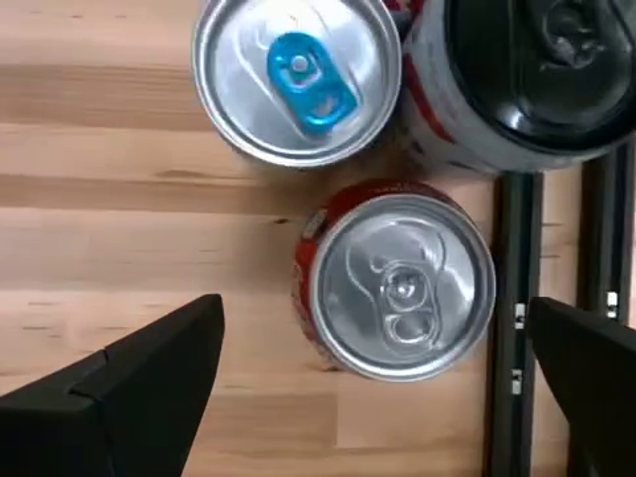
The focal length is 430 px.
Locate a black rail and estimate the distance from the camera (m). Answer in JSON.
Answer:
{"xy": [517, 305], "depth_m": 0.232}

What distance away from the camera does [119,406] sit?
6.6 centimetres

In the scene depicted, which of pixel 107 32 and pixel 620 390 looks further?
pixel 107 32

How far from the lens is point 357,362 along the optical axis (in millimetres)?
121

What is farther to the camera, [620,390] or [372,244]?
[372,244]

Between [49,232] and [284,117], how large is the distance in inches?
7.50

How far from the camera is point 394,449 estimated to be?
250mm

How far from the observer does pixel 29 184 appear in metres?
0.239

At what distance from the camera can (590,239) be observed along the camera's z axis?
238 millimetres

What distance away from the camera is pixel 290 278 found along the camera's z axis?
0.804 feet

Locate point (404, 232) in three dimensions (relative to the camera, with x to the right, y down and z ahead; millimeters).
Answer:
(24, -2, 119)

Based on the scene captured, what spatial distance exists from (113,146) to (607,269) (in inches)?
11.09

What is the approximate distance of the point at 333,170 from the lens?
243 mm

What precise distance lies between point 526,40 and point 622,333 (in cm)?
6.2

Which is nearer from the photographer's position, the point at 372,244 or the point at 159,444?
the point at 159,444

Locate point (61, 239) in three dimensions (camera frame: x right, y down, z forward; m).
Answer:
(-0.138, 0.000, 0.240)

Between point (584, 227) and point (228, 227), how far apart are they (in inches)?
8.12

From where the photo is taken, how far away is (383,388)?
0.816 feet

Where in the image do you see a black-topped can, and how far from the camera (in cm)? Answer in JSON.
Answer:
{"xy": [565, 60], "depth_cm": 8.7}
